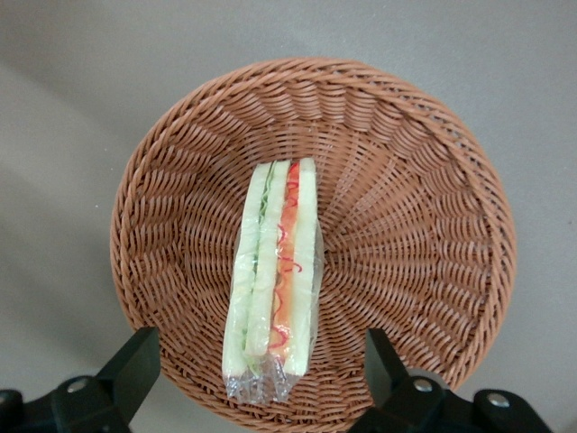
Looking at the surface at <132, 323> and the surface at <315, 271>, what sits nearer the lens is the surface at <315, 271>.
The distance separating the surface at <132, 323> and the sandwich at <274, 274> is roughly fifteen centimetres.
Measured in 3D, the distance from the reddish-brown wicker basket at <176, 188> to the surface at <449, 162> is twenty-one centimetres.
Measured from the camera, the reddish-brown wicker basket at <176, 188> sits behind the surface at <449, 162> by five centimetres.
